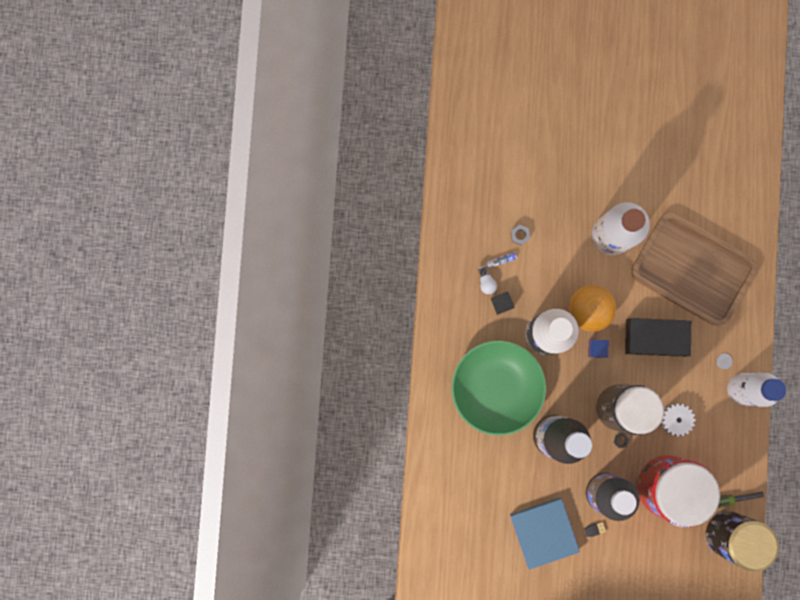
[request] Checking: how far is the bottle located at (612, 496) from my camera right now?
[reply] approx. 1.46 metres
[request] Roughly how far is the can located at (742, 540) from the screwdriver located at (733, 499) in the actual scene?
[reply] approx. 0.12 metres
[request] how far apart the spot at (485, 420) and the bottle located at (612, 496)
[reply] approx. 0.21 metres
[request] distance camera the jar located at (678, 490)
[reply] approx. 1.46 metres
